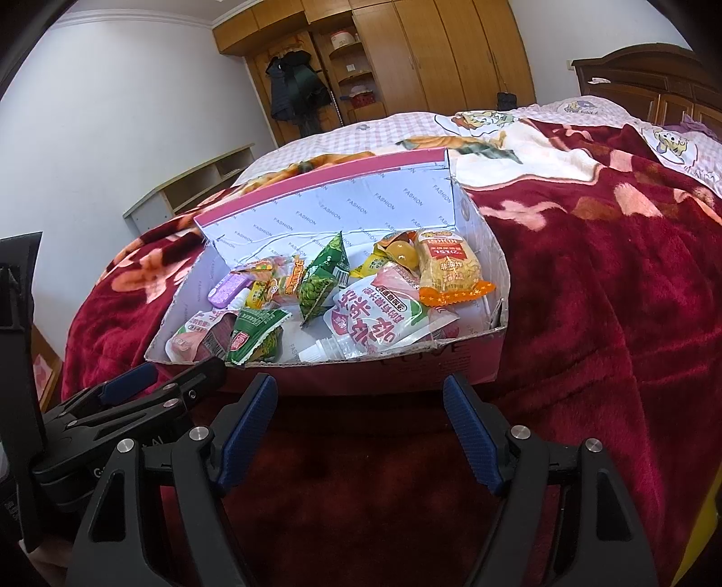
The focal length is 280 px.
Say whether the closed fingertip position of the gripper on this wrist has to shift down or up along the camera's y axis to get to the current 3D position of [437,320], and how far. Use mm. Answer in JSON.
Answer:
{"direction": "up", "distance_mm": 27}

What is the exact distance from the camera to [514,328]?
0.542 ft

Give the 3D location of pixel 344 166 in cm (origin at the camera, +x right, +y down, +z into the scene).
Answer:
(-1.5, -11.9, 22.0)

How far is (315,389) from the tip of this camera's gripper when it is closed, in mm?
50

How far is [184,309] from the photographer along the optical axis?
24.6 cm

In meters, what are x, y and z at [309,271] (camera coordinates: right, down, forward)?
(-0.043, -0.027, 0.228)

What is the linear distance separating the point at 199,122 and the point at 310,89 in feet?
4.343

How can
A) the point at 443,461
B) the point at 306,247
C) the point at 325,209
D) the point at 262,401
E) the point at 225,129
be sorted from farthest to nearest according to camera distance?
the point at 225,129
the point at 306,247
the point at 325,209
the point at 443,461
the point at 262,401

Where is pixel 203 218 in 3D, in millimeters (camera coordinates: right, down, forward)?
(-177, -96, 266)

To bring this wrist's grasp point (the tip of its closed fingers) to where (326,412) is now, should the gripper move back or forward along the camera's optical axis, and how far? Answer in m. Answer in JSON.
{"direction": "forward", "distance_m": 0.043}

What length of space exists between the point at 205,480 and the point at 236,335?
125mm

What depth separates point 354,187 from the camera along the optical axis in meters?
0.235

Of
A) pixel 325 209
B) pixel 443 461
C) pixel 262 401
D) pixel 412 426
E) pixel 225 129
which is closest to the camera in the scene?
pixel 262 401

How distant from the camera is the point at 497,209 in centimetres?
26.4

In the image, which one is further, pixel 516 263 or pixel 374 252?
pixel 374 252

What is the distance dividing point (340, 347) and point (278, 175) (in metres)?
0.624

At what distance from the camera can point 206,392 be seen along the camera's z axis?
0.422 feet

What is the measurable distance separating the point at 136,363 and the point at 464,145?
71.2 centimetres

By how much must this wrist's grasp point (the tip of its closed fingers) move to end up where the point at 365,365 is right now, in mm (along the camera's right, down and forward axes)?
(1, -6, 7)

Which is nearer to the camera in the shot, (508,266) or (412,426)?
(412,426)

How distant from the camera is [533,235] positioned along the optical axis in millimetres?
198

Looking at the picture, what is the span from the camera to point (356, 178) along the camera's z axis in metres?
0.228

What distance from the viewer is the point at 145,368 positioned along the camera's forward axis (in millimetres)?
167

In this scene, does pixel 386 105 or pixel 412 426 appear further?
pixel 386 105

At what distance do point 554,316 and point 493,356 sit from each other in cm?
6.2

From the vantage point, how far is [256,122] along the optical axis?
2.591 m

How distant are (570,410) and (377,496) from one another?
0.364ft
